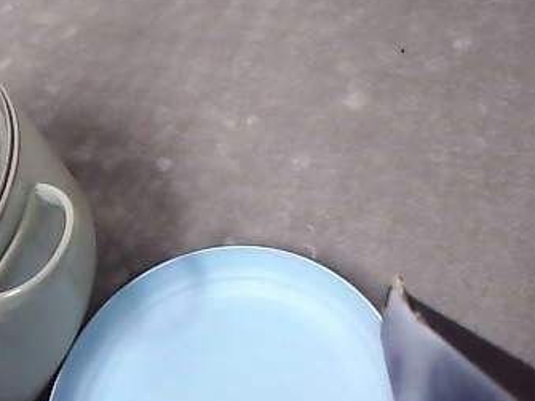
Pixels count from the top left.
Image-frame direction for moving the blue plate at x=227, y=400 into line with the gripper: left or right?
left
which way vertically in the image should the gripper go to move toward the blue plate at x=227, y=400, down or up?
down
